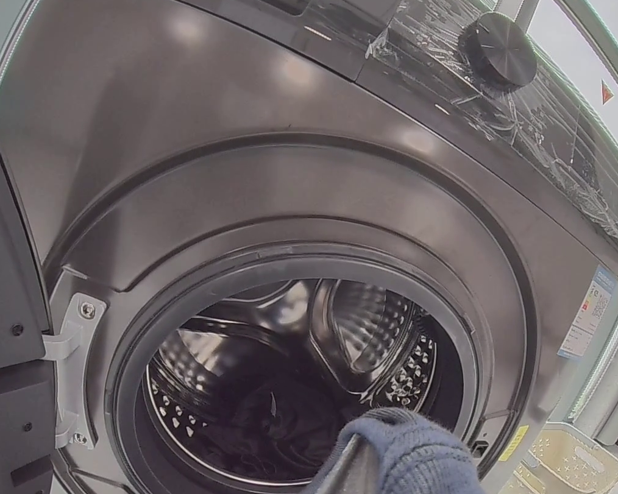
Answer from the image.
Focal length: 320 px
Which of the spot at (139, 239) and the spot at (592, 236) is at the front, depth-wise? Reply in plain English. -> In the comparison between the spot at (139, 239) and the spot at (592, 236), the closer to the camera is the spot at (139, 239).
How far is the spot at (332, 88) from where the picture was taken? Reply in plain English. -> The distance from the camera to the spot at (332, 88) is 179 millimeters.
Quick one: how much further out is the spot at (519, 472) than the spot at (188, 113)? Reply in plain English. -> From the viewpoint, the spot at (519, 472) is farther than the spot at (188, 113) by approximately 297 millimeters.
From the camera, how far is the spot at (253, 314)? Reply in plain English. -> From where the picture was taken, the spot at (253, 314) is about 502 millimeters away.
